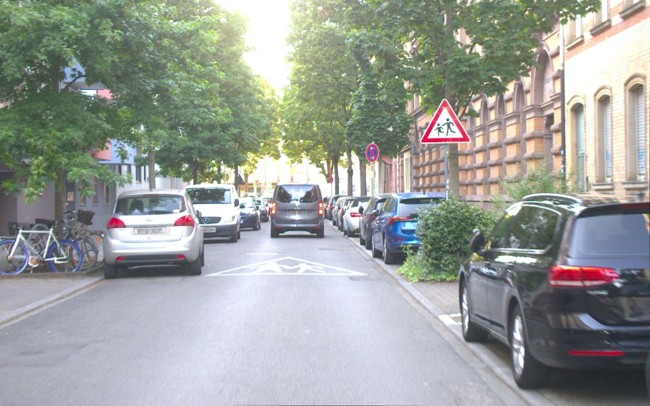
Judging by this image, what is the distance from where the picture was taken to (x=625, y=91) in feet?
78.1

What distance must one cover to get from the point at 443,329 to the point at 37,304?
6493 millimetres

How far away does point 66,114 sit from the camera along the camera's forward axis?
21.4 meters

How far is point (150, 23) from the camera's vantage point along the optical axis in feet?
66.6

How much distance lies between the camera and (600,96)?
25.7m

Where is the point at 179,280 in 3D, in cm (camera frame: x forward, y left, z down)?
(2074, 256, 146)

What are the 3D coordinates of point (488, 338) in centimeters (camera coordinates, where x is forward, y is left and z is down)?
(1125, -161, 135)

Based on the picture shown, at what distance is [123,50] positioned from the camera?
72.8 ft

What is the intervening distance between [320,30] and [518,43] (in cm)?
3137

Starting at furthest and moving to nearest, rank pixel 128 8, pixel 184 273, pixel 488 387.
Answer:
pixel 184 273 > pixel 128 8 > pixel 488 387

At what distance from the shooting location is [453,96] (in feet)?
69.8

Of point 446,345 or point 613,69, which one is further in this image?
point 613,69

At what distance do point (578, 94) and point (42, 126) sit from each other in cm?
1315

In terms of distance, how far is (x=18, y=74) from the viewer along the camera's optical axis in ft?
66.4

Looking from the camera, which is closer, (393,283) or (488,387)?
(488,387)

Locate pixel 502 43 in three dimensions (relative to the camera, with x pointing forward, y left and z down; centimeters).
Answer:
(1889, -293, -252)

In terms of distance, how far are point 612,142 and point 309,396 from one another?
1794cm

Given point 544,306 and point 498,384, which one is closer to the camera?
point 544,306

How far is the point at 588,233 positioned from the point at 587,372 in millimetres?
924

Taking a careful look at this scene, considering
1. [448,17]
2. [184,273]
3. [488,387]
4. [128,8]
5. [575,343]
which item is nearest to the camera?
[575,343]

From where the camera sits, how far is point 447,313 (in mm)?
14696

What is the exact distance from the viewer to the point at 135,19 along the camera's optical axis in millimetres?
20520

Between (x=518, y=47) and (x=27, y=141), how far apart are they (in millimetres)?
8786
